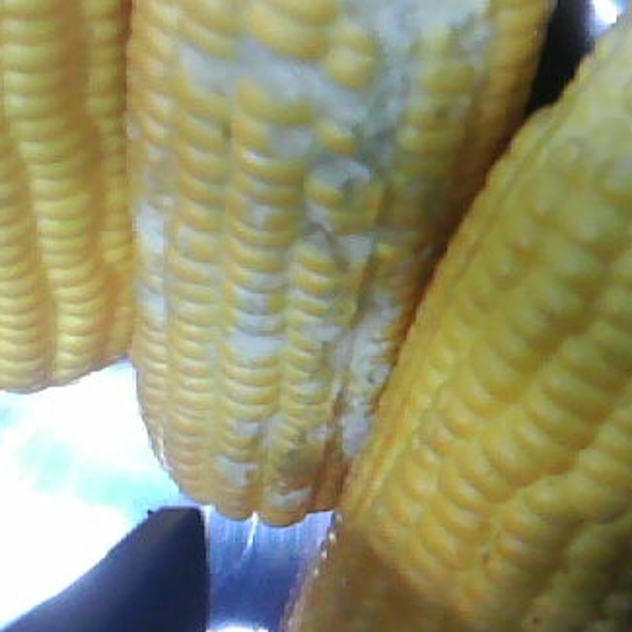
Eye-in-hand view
Relative to the gripper, the cob at column 596, row 337 is on the right.
The in-plane displacement between the gripper axis and the corn at column 335, row 59 amounts to 1 cm to the left and 6 cm up.
